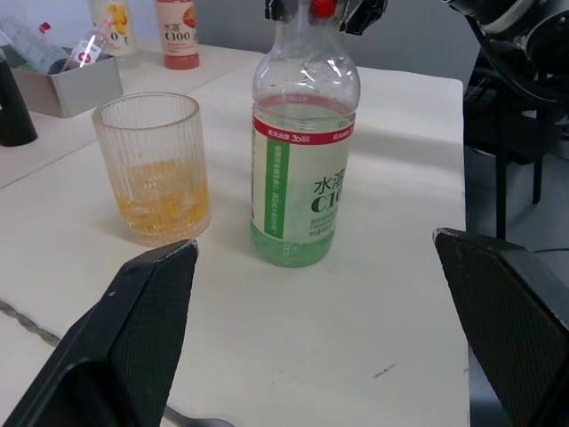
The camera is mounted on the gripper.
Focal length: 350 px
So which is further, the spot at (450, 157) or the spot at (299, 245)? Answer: the spot at (450, 157)
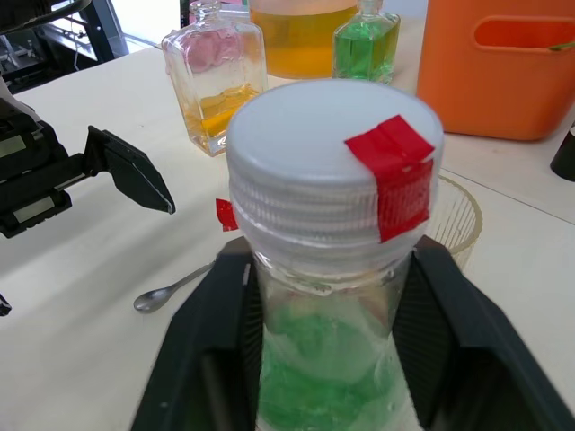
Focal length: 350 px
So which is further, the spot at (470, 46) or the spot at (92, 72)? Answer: the spot at (92, 72)
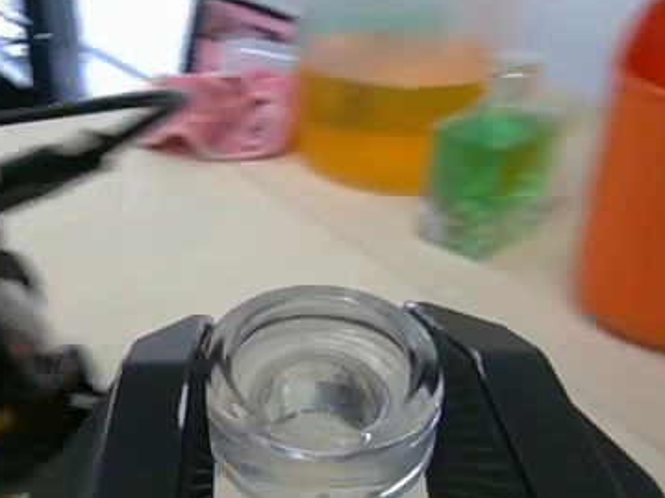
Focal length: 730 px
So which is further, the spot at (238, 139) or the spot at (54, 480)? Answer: the spot at (238, 139)
